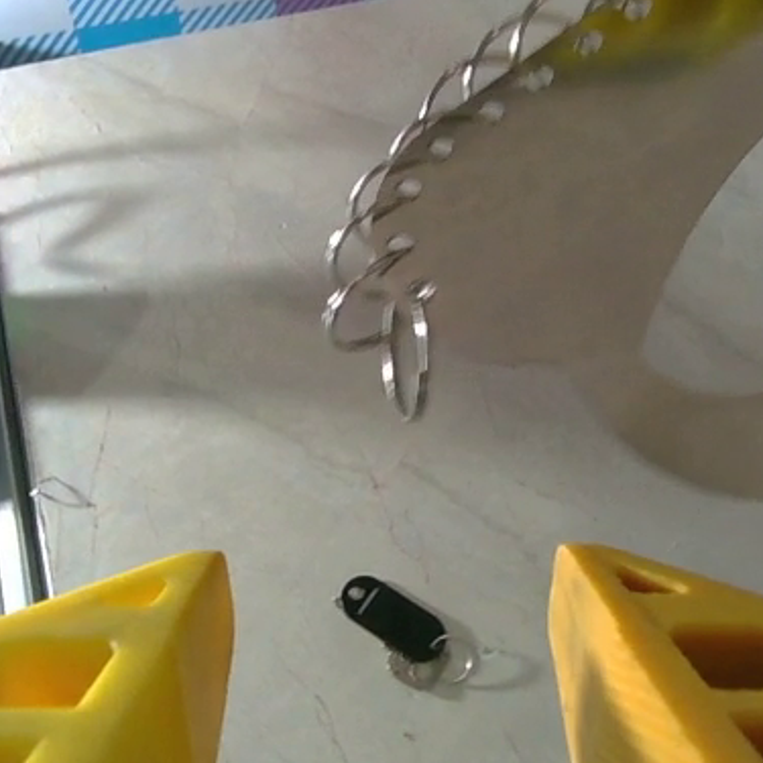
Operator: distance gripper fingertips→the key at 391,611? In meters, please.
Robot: About 0.266 m straight-line.
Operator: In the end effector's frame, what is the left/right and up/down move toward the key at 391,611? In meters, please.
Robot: Shift 0.004 m to the right and 0.199 m down.
